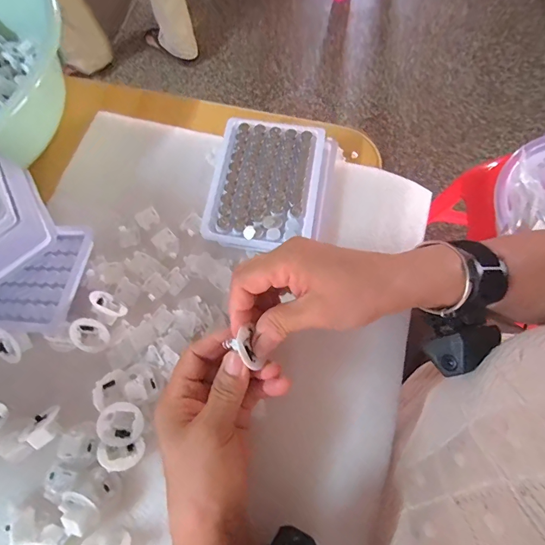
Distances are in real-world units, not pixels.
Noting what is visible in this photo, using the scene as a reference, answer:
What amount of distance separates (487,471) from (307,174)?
0.26 meters

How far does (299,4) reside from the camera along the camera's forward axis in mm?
1503

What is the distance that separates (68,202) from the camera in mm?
362

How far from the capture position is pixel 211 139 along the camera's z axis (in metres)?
0.39

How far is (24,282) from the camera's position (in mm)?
326

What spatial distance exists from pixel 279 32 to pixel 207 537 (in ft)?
5.47

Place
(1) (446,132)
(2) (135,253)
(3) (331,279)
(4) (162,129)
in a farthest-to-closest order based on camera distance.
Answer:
(1) (446,132), (4) (162,129), (2) (135,253), (3) (331,279)

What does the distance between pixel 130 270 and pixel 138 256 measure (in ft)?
0.05

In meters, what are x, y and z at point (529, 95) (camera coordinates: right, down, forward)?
(0.921, -0.635, 1.305)

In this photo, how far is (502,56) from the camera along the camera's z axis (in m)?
1.41

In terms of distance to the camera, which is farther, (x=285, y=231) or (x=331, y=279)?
(x=285, y=231)

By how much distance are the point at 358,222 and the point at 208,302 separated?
0.16m

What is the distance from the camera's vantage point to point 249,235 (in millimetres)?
324

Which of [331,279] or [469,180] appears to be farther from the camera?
[469,180]

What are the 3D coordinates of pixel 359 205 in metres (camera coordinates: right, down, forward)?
(0.085, -0.066, 0.357)

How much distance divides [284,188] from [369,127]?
1.10 meters

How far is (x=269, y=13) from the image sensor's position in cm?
151.6

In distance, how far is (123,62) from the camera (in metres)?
1.41

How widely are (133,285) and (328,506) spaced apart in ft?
0.79

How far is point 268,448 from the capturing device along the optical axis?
28.7cm

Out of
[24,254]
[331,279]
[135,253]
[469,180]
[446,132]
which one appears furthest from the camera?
[446,132]

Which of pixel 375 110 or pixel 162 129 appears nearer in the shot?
pixel 162 129

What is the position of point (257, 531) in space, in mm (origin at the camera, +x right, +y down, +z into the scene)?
(-10, 177, 253)
